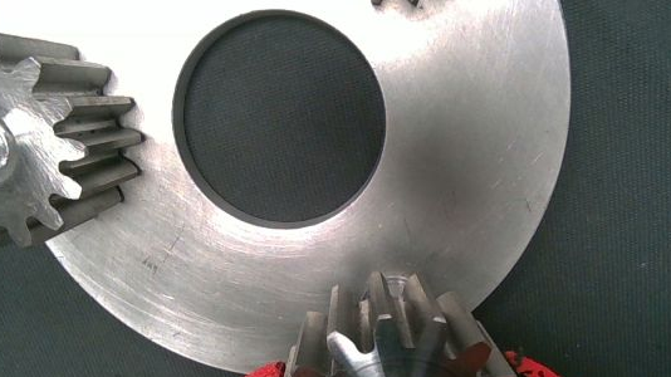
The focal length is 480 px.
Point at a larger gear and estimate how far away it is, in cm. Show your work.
Position in the image: (34, 163)
Opposite edges: (42, 42), (42, 240)
Apparent size = 240 - 42 = 198 px
Actual size ≈ 4.1 cm
Depth = focal length · actual size / apparent size = 480 · 4.1 / 198 = 9.9 cm
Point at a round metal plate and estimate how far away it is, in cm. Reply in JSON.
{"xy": [218, 285], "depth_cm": 12.8}
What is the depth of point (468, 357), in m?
0.076
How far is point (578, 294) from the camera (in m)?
0.136
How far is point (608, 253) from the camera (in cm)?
13.3
